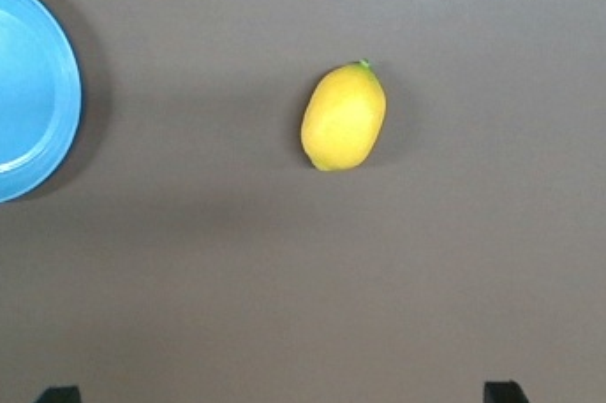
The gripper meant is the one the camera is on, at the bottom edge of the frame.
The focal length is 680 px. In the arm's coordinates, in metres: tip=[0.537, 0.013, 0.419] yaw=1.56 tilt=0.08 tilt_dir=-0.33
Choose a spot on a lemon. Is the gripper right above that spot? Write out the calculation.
Lemon: at (344, 117)
Going straight down, the gripper lands at: (323, 131)
Gap right in the image: about 0.016 m
Gap up in the image: about 0.012 m
Image right, in the arm's axes = (cos(yaw), sin(yaw)) = (cos(1.56), sin(1.56)) = (0.011, 1.000)
Image up, in the arm's axes = (-sin(yaw), cos(yaw)) = (-1.000, 0.011)
Move = gap right * image right + gap up * image up = 0.016 * (0.011, 1.000) + 0.012 * (-1.000, 0.011) = (-0.012, 0.016) m
New position = tip + move = (0.537, 0.013) + (-0.012, 0.016) = (0.525, 0.029) m
Distance to move = sqrt((-0.012)^2 + 0.016^2) = 0.02000 m
Lined up (within 0.02 m)? 0.02000 >= 0.02, so no
